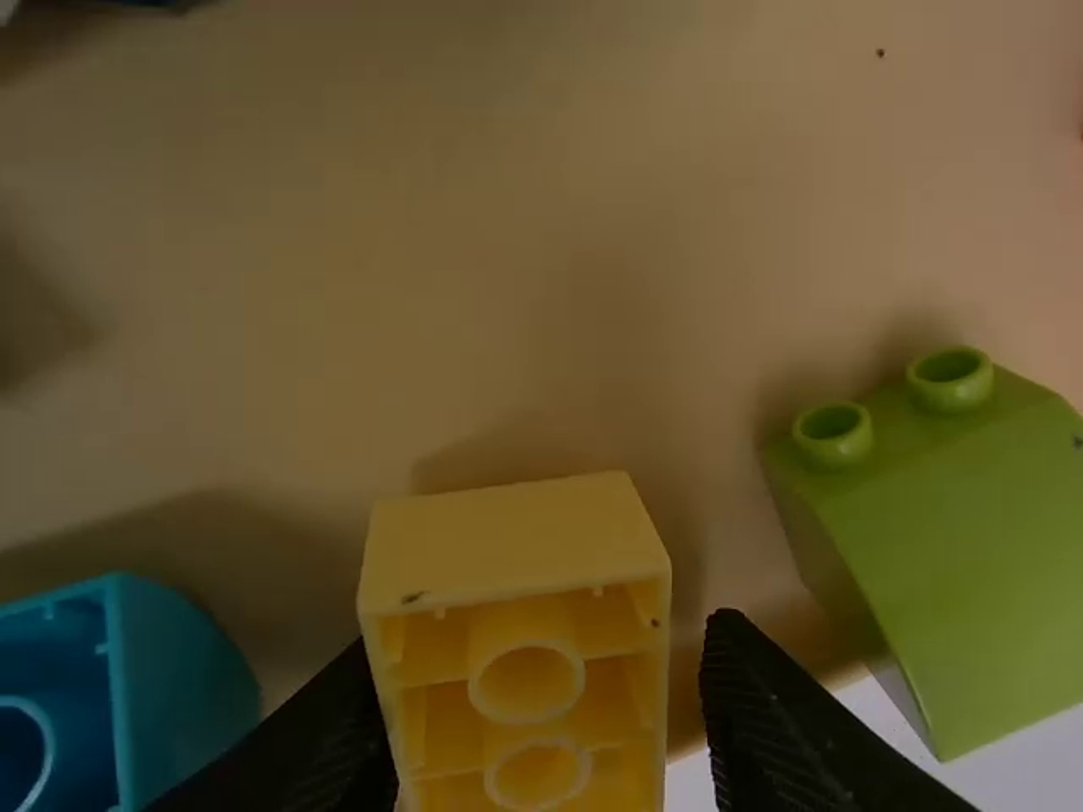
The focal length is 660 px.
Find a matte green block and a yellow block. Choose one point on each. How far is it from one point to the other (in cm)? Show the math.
Matte green block: pixel (997, 540), depth ≈ 7.1 cm
Yellow block: pixel (516, 540), depth ≈ 7.3 cm
Difference in the image plane ≈ 5.2 cm
Depth difference = 7.3 - 7.1 = 0.2 cm
Total distance = √(difference in the image plane² + depth difference²) = √(5.2² + 0.2²) = 5.2 cm
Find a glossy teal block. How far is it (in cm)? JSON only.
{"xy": [188, 692], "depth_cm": 7.3}
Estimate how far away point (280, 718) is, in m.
0.064
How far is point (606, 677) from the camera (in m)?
0.079
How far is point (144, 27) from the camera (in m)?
0.062
